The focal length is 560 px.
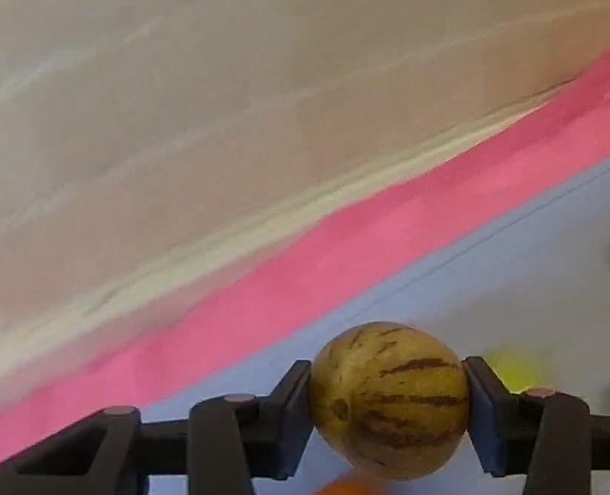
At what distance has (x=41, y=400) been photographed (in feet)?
1.092

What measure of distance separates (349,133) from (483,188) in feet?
0.369

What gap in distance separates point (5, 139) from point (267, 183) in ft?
0.562

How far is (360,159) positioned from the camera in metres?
0.386

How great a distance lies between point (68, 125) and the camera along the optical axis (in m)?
0.278

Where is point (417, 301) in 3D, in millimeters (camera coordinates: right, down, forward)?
(70, 34, 337)

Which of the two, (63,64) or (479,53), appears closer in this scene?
(63,64)

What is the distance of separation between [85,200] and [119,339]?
100 mm

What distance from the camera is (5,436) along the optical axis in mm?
309

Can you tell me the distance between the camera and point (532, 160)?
40.0 cm

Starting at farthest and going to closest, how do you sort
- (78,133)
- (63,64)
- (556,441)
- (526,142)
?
(526,142), (78,133), (63,64), (556,441)

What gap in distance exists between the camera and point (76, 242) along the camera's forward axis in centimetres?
32.2

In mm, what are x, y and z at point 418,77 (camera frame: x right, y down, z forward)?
(77, -118, 363)

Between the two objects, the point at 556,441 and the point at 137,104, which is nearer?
the point at 556,441

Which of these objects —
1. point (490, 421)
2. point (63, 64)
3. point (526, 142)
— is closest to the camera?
point (490, 421)

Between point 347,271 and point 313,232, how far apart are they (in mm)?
39

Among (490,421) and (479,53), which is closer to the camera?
(490,421)

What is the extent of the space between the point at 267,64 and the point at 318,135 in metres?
0.065

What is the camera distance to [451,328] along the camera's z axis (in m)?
0.320

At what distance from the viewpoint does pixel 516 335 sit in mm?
308

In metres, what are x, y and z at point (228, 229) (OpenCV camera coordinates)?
(-0.052, -0.012, 0.371)

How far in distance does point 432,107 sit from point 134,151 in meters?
0.212

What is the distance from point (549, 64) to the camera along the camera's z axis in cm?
41.1
